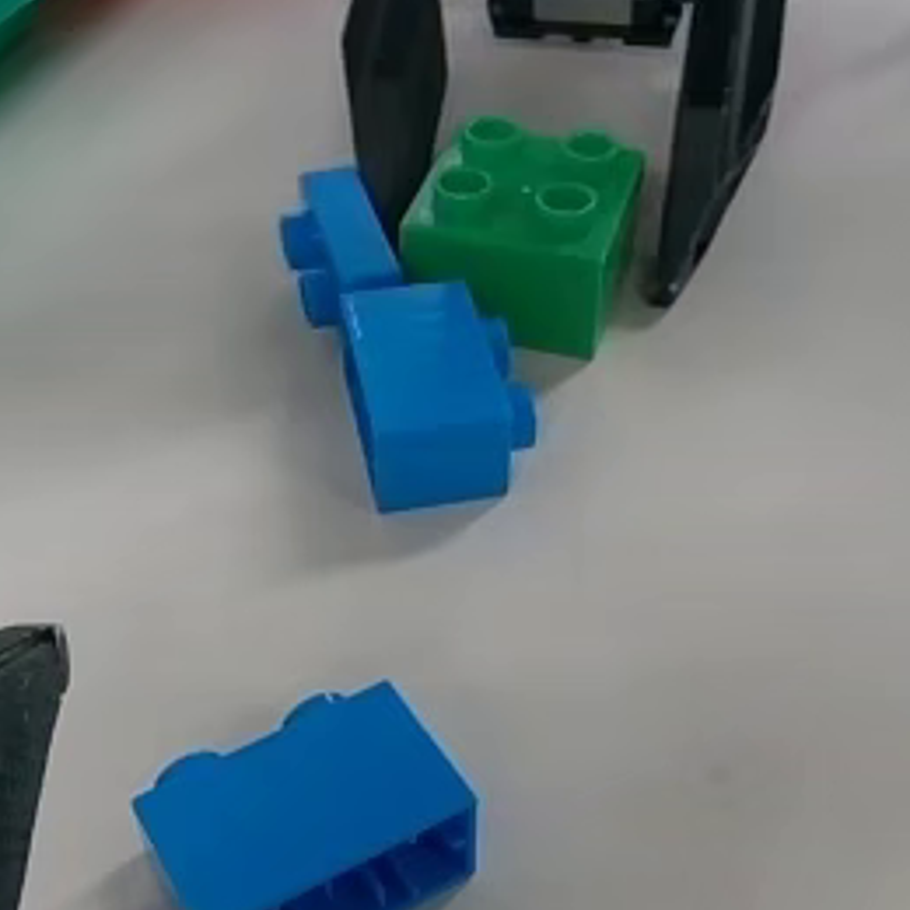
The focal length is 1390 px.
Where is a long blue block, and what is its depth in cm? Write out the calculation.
Location: (341, 257)
Endpoints: (290, 262), (378, 221)
Span in the image = √((378 − 290)² + (262 − 221)²) = 97 px
True span ≈ 1.6 cm
Depth = focal length × true span / span in the image = 1390 × 1.6 / 97 = 22.9 cm
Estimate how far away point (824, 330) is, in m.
0.218
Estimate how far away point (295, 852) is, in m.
0.142
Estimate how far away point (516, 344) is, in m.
0.220
